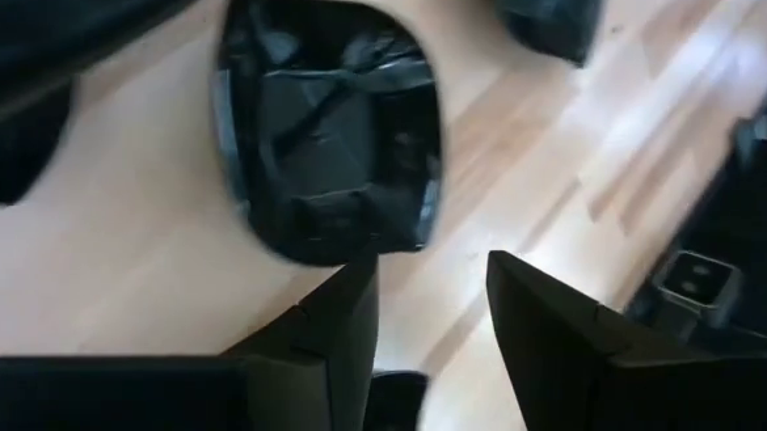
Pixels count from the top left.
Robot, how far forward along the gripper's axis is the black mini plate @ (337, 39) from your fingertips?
57 millimeters.

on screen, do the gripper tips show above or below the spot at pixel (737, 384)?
Above.

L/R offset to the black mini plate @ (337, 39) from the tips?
Left 31 millimeters.

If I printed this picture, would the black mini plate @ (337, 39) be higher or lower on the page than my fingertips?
Higher.

